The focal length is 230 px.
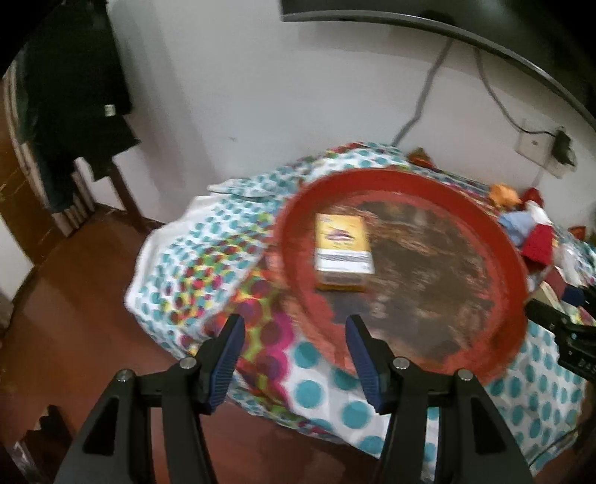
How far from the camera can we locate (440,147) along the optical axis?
383mm

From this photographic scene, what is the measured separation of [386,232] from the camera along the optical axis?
0.927 ft

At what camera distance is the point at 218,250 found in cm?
41.2

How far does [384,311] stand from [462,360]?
0.099 meters

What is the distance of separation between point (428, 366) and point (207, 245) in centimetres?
42.0

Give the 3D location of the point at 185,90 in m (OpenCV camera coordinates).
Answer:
(-0.339, -0.520, 0.513)

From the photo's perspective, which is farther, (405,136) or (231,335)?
(405,136)

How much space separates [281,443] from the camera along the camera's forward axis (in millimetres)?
557

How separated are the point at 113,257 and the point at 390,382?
167.0 centimetres

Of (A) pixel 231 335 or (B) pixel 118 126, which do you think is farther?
(B) pixel 118 126

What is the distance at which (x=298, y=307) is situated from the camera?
0.573ft

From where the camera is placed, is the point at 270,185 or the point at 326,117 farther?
the point at 270,185

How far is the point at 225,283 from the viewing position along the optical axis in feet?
1.179

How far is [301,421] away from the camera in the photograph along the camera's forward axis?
0.789 ft

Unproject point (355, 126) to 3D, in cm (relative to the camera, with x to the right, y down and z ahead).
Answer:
(13.9, -29.5, 44.3)

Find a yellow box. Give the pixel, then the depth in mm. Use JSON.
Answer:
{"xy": [342, 257], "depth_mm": 217}

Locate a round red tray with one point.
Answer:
[495, 238]

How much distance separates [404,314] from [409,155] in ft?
1.250

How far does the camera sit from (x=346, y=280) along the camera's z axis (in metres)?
0.213
